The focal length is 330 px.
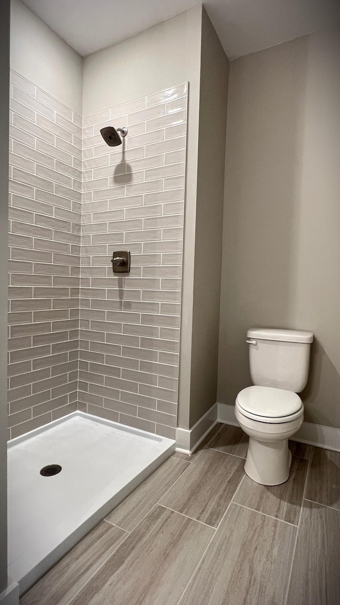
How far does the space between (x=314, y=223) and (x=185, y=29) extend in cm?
143

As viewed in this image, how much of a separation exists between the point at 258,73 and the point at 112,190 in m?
1.31

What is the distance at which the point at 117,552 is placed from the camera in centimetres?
131

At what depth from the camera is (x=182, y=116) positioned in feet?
6.57

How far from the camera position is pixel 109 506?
1.52m

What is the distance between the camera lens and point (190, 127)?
198 centimetres

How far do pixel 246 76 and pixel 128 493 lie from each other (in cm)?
278

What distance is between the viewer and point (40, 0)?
6.36ft

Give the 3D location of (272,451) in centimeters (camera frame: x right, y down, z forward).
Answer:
(55, 80, 176)

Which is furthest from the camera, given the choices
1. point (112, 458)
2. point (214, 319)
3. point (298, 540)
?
point (214, 319)

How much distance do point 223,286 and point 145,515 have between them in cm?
157

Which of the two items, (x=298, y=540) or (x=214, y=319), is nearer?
(x=298, y=540)

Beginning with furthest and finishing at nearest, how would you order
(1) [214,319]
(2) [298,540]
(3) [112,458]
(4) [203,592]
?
(1) [214,319] > (3) [112,458] > (2) [298,540] > (4) [203,592]

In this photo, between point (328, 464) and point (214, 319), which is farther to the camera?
point (214, 319)

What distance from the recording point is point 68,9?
2.00m

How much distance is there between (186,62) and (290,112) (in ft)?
2.50

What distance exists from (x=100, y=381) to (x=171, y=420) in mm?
649

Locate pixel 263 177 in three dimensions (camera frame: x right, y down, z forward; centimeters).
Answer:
(66, -88, 232)

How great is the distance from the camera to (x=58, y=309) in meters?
2.35

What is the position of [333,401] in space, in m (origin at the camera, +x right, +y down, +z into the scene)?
(1.07, 0.65, 2.14)

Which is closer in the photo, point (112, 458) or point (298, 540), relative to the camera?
point (298, 540)

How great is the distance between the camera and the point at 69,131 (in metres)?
2.35

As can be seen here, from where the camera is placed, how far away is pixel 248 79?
2.34m
